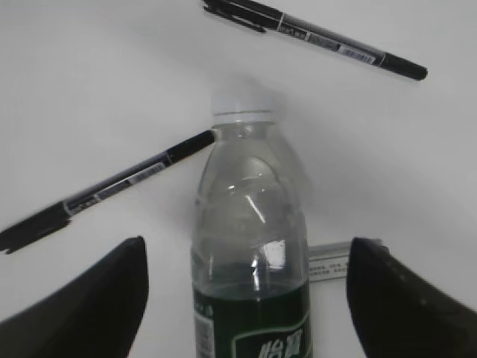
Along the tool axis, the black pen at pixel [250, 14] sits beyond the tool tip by 5 in.
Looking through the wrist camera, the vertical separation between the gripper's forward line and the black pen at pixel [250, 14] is 3 in up.
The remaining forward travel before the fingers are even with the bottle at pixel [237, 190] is 4 in.
